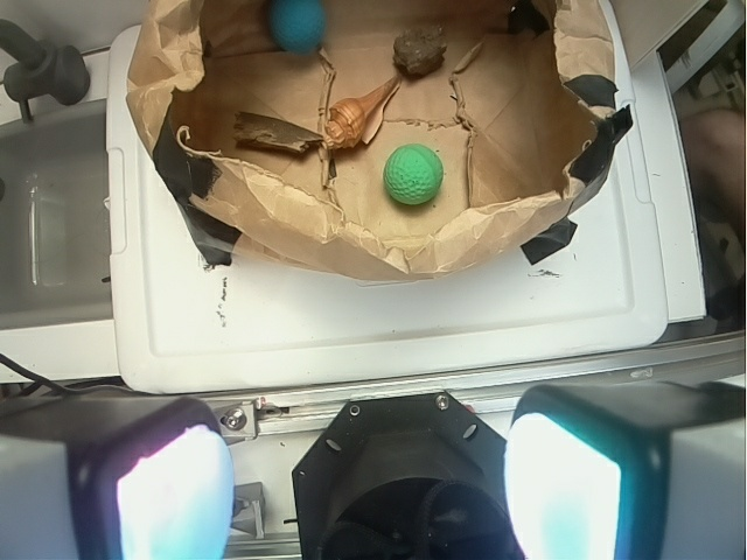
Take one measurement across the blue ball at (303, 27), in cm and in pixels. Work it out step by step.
Real size ≈ 3.8 cm
Edges: (270, 27), (325, 27)
Apparent size = 325 - 270 = 55 px
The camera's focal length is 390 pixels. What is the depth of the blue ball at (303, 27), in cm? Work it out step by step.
Distance from the camera = focal length * real size / apparent size = 390 * 3.8 / 55 = 26.9 cm
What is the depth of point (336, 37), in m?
0.289
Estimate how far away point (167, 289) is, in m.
0.284
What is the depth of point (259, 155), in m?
0.285
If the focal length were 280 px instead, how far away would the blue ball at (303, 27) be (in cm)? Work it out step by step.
Distance from the camera = focal length * real size / apparent size = 280 * 3.8 / 55 = 19.3 cm
